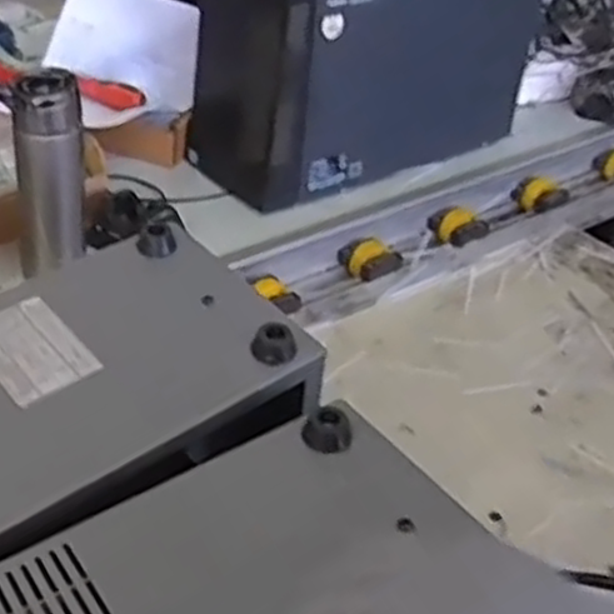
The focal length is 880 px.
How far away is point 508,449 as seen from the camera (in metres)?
0.877

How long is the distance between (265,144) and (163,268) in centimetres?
43.7

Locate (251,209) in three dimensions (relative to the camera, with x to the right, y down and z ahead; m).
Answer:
(-0.065, -0.114, 1.019)

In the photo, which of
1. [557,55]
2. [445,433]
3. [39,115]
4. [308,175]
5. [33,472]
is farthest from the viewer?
[557,55]

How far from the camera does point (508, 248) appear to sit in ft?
3.816

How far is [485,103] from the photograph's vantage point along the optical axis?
121.6cm

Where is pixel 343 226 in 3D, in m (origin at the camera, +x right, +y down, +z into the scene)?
(0.040, -0.095, 1.049)

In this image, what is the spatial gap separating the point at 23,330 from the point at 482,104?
870mm

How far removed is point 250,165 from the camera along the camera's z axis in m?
1.008

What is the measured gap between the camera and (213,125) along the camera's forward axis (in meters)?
1.057

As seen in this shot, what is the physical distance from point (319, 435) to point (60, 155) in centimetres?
45.7

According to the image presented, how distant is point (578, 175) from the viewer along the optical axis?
1298 mm

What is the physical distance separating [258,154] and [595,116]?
22.97 inches

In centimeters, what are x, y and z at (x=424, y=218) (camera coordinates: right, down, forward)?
(14.3, -11.3, 112.9)

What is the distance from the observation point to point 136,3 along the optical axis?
1142mm

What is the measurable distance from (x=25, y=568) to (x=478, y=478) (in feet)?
1.786

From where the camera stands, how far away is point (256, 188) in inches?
39.79

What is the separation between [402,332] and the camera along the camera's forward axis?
996 mm

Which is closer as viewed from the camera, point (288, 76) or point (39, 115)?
point (39, 115)

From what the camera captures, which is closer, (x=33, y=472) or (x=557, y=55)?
(x=33, y=472)

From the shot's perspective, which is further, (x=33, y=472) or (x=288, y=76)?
(x=288, y=76)

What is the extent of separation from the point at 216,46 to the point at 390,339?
391mm

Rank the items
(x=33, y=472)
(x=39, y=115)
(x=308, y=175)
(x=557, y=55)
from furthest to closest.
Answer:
(x=557, y=55)
(x=308, y=175)
(x=39, y=115)
(x=33, y=472)
